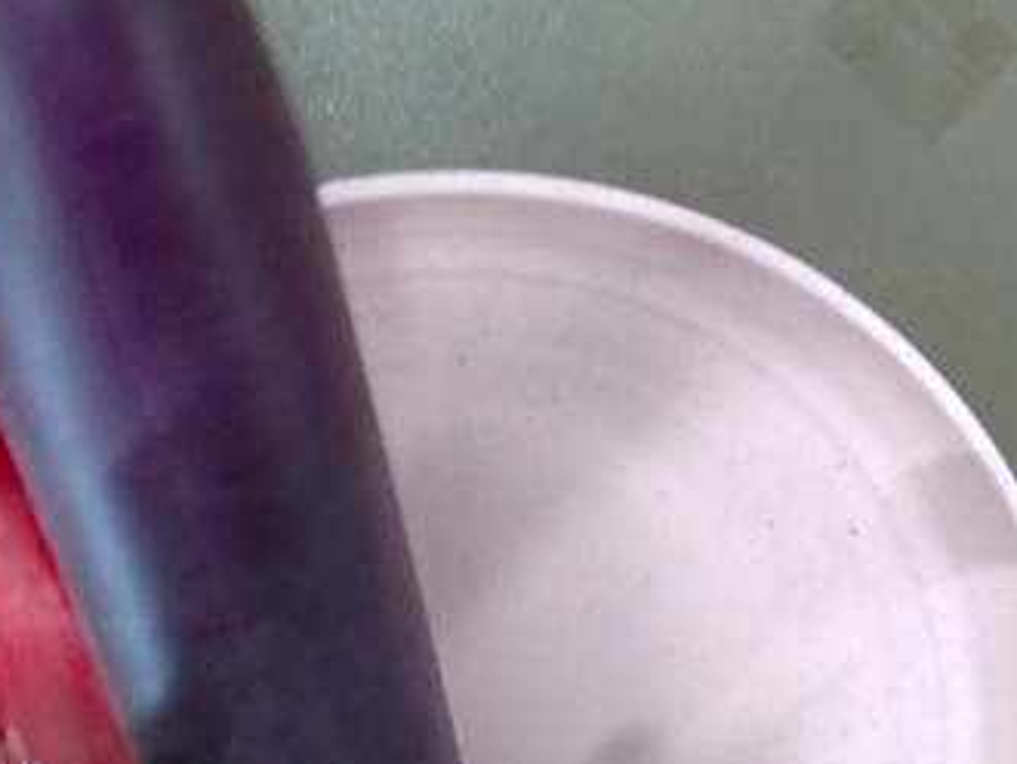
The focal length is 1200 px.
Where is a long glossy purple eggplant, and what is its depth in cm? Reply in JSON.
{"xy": [103, 149], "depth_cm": 12.0}
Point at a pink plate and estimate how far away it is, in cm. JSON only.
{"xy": [731, 552], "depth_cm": 19.6}
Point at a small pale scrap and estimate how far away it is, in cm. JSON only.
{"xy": [916, 35], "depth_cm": 19.4}
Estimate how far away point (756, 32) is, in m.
0.190
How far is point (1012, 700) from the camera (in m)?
0.195
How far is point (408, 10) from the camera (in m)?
0.181
